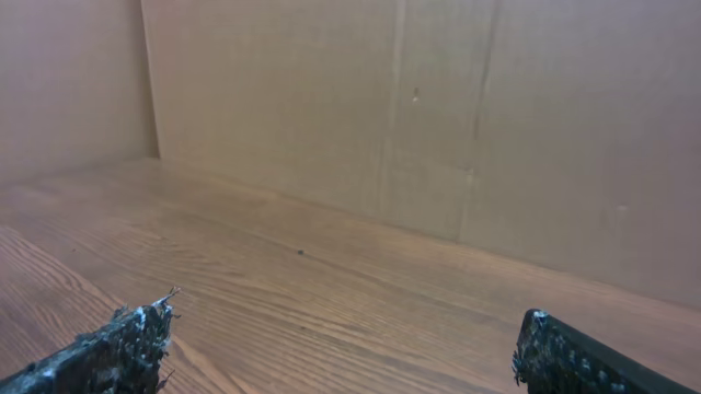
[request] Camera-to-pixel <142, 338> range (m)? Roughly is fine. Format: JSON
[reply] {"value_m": 0.08}
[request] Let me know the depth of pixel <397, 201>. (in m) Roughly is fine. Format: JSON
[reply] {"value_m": 0.62}
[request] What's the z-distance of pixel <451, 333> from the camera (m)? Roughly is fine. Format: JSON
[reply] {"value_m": 0.39}
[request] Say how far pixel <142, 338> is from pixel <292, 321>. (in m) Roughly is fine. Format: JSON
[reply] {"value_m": 0.34}
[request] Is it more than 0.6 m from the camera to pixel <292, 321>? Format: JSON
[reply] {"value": false}
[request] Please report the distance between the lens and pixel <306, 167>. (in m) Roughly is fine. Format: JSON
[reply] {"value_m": 0.71}
